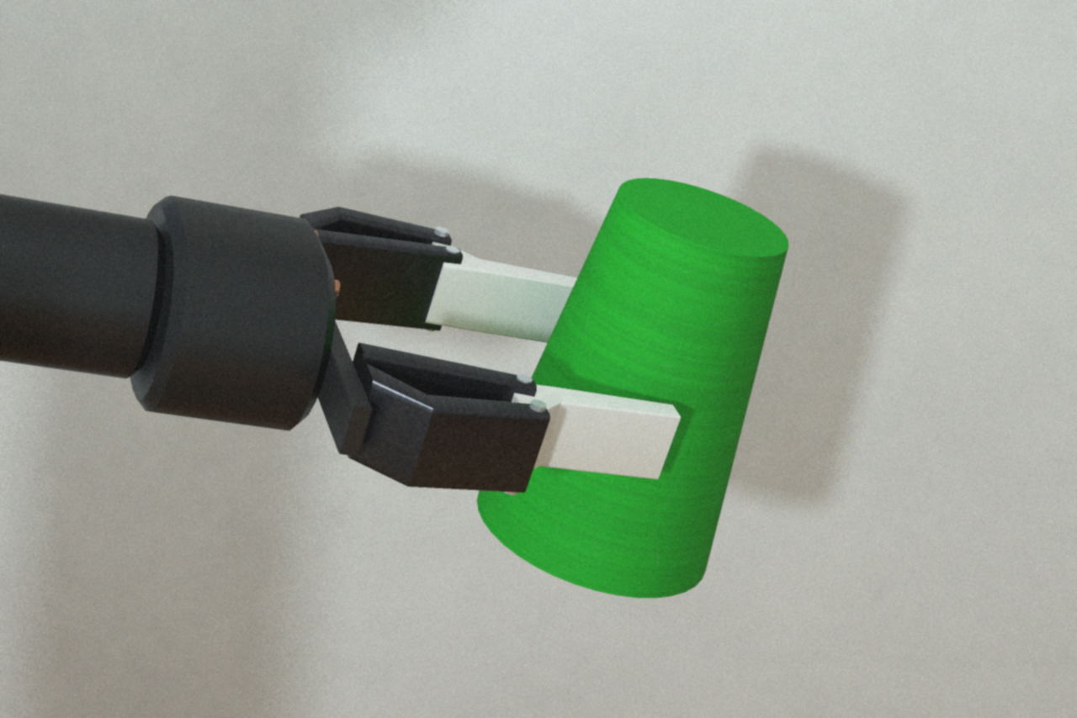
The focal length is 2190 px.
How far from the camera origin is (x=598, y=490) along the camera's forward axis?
2.155 feet

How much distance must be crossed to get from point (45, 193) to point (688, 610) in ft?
1.075

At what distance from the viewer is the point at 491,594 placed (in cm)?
95.5

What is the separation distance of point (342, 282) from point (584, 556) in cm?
11.2

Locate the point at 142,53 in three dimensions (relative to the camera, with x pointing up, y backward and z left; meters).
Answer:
(0.120, -0.857, 0.155)

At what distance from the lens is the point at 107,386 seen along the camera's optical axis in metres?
0.912

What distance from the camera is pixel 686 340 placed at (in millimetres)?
642

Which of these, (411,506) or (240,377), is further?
(411,506)

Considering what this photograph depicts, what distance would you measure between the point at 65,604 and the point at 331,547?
120mm

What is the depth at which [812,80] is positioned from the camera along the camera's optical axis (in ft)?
2.845

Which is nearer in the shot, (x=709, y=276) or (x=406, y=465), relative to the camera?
(x=406, y=465)

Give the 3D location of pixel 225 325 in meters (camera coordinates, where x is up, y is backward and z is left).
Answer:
(0.009, -0.595, 0.085)

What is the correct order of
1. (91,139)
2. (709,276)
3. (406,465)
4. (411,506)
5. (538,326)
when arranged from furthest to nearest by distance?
(411,506) > (91,139) > (538,326) > (709,276) > (406,465)

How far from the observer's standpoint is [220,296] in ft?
1.951

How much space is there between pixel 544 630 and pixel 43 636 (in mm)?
219

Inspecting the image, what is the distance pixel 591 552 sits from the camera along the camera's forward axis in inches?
26.07

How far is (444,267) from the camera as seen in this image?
686 millimetres

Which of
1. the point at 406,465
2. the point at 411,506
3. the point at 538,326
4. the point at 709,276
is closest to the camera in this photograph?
the point at 406,465

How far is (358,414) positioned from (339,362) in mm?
25

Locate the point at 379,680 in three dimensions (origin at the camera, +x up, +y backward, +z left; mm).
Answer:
(-143, -971, 70)

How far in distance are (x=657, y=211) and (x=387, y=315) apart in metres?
0.096

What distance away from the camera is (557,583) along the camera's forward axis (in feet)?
3.128

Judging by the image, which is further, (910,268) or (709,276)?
(910,268)
